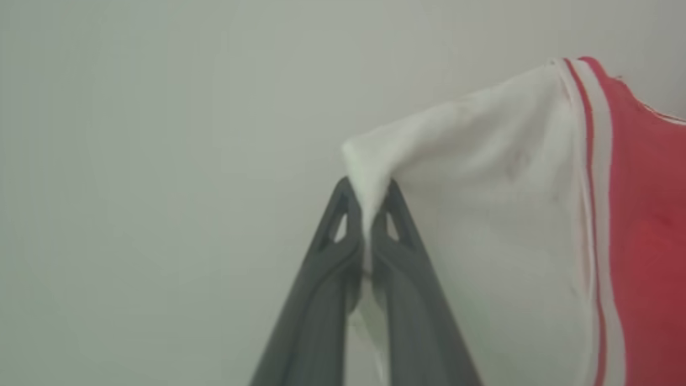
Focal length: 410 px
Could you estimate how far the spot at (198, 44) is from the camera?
Looks like 27.6 centimetres.
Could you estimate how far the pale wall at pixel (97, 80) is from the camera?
Looks like 27.4 centimetres.
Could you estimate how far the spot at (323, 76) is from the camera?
Looks like 29.2 centimetres.
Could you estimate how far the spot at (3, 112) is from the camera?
Looks like 27.1 centimetres.
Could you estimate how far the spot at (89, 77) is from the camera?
Looks like 27.3 centimetres.
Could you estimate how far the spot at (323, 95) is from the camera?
Looks like 29.6 centimetres.
